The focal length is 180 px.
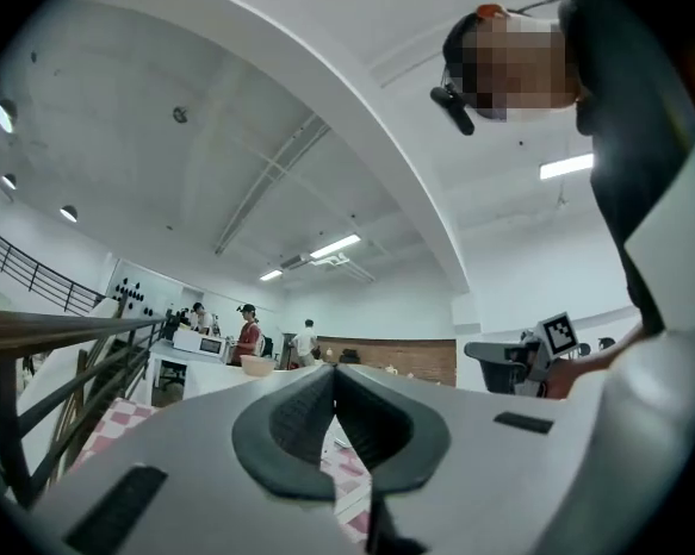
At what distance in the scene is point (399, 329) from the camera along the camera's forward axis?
11.490 feet

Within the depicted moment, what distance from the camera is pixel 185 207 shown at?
316.3 cm

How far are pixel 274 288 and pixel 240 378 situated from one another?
20.295 feet

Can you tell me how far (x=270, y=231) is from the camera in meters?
3.952

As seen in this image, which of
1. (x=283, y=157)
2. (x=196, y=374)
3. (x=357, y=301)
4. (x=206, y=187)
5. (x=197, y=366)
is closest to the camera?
(x=196, y=374)

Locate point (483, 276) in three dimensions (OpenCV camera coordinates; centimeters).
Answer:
(233.4, -1.9, 272.4)

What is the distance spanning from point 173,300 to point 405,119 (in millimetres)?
7028

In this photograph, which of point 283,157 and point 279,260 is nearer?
point 283,157

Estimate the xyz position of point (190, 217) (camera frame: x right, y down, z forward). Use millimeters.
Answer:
(-3952, -1564, 3496)

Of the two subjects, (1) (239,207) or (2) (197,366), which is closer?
(2) (197,366)

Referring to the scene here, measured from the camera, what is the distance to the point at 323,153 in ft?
7.115

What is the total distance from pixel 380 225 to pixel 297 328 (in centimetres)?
414.1

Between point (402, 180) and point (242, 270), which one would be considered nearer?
point (402, 180)

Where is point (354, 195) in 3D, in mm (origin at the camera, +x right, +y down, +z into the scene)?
(128, -1350, 2834)

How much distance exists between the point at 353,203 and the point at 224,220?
3101 mm

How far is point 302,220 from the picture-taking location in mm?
3551

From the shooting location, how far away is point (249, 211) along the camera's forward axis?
3.094 meters

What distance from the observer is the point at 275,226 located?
3784mm

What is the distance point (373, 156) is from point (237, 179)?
2.850m

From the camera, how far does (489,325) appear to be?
2.441 meters

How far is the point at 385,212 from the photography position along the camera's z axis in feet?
10.068

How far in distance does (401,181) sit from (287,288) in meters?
6.030

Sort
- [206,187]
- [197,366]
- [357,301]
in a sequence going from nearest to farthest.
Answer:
[197,366]
[206,187]
[357,301]
